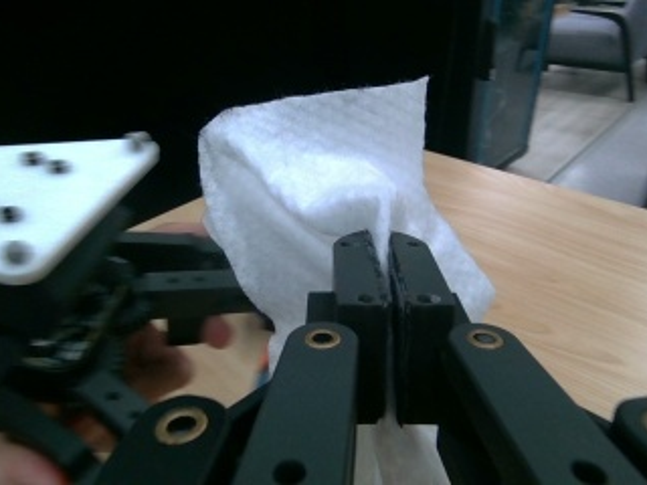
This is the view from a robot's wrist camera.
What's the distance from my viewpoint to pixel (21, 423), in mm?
Roughly 132 mm.

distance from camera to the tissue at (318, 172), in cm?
Roughly 13 cm.

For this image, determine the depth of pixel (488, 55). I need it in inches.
Roughly 53 in.

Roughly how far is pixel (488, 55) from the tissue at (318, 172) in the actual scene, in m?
Roughly 1.44 m.

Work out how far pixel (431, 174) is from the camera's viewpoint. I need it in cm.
Roughly 56 cm.

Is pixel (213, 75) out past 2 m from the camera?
No.

